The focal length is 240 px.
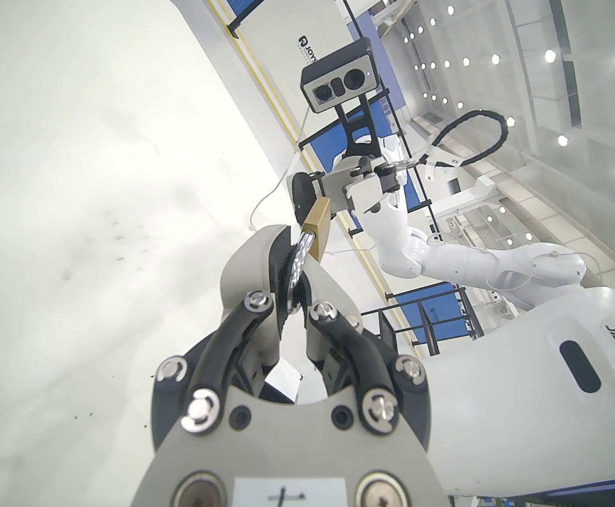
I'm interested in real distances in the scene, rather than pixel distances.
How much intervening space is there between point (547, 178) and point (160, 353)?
6829 mm

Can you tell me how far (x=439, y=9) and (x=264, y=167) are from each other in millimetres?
7531

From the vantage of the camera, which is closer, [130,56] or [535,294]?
[130,56]

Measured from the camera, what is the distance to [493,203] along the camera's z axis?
5586 mm

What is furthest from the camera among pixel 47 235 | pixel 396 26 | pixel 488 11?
pixel 396 26

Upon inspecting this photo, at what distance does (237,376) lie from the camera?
76mm

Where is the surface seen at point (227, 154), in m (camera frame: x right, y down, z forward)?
(-0.165, -0.204, 0.489)

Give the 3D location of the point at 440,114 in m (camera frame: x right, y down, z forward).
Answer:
(3.500, -3.652, 6.316)

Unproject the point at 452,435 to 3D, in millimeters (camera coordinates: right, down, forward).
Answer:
(211, 266, 347)

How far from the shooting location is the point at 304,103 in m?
2.662

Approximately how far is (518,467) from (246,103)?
2.688 meters

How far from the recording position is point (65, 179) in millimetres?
221

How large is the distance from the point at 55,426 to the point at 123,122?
1.111 feet

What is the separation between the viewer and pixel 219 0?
214.0cm

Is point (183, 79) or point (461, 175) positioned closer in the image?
point (183, 79)

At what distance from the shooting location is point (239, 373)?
0.255ft

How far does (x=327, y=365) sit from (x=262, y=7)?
3199mm

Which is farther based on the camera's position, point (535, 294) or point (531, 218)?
point (531, 218)

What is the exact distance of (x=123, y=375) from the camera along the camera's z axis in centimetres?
22.2

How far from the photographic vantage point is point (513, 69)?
14.098 feet

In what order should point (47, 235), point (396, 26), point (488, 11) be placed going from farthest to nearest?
point (396, 26) → point (488, 11) → point (47, 235)

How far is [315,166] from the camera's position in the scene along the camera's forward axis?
3111 mm

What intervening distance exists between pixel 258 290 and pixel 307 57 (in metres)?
3.046
